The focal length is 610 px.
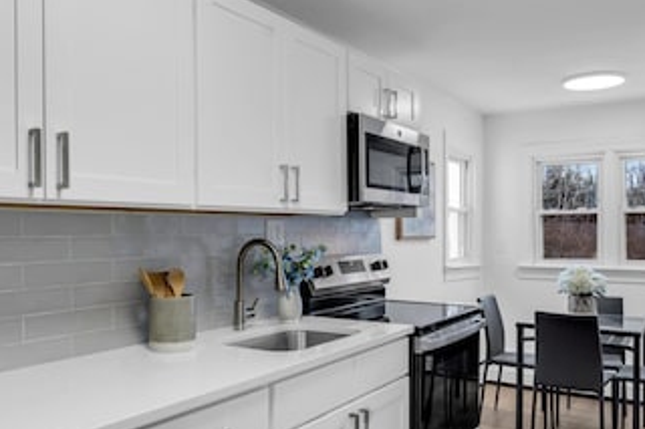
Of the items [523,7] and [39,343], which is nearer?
[39,343]

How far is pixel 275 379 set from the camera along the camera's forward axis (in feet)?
6.00

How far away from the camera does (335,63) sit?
2812 millimetres

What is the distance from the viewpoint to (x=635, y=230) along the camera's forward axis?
16.2 feet

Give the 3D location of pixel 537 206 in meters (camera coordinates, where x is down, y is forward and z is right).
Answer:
(-0.07, 5.34, 1.93)

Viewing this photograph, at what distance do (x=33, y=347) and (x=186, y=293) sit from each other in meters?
0.62

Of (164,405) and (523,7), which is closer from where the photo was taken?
(164,405)

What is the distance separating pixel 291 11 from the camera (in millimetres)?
3063

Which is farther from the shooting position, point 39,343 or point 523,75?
point 523,75

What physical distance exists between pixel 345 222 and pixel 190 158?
1550 millimetres

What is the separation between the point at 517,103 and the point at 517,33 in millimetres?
1902

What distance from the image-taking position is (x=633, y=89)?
4.52 meters

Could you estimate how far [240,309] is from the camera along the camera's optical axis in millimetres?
2524

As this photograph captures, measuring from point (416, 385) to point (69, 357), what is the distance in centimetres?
141

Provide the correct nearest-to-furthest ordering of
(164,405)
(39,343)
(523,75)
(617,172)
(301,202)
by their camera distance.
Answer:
1. (164,405)
2. (39,343)
3. (301,202)
4. (523,75)
5. (617,172)

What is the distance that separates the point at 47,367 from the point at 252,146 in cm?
102

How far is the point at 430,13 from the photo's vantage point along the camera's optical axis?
3004 mm

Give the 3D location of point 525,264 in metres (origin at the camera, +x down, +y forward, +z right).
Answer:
(0.45, 5.33, 1.82)

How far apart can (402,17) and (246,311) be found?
165 centimetres

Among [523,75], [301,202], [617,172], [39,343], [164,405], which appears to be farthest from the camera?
[617,172]

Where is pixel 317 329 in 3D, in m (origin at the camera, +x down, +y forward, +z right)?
(0.50, 2.62, -0.02)

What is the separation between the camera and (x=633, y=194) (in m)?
4.93

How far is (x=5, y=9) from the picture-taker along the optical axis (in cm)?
154
